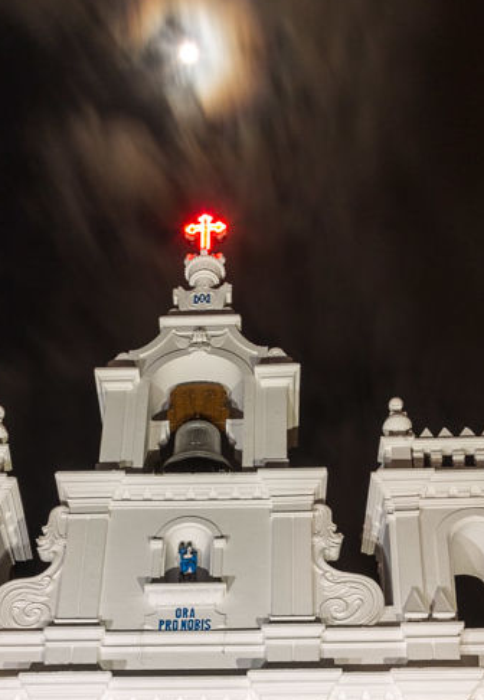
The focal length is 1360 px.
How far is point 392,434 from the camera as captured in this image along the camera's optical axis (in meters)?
27.8

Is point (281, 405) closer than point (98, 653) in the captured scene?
No

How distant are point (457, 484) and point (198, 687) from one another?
685 centimetres

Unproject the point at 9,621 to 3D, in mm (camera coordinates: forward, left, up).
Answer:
(25239, 4395, -5121)

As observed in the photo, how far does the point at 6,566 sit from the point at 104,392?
14.0ft

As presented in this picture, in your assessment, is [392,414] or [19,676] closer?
[19,676]

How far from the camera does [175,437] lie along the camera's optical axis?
29.0 m

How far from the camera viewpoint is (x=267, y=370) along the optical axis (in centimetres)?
2879

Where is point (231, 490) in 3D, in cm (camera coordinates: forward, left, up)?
(2665, 21, -275)

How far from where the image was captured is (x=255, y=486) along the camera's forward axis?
2666 centimetres

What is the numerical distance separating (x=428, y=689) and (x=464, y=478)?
5.00m

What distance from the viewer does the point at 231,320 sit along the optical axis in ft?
99.5

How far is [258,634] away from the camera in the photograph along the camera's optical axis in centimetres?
2431

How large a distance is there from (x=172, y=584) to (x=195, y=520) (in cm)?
165

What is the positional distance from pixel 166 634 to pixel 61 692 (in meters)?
2.29

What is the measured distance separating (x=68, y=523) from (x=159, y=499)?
1857mm

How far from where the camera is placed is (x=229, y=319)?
99.6 feet

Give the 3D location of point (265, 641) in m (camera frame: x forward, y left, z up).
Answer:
(23.95, -0.44, -5.18)

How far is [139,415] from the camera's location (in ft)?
93.9

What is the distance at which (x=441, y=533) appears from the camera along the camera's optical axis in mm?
26198
